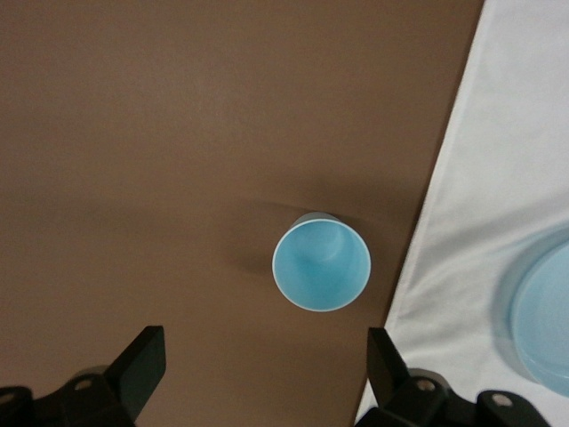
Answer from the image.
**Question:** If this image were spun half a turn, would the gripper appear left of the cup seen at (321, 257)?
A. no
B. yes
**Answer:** A

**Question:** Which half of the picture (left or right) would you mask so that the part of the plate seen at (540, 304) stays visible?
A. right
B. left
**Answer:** B

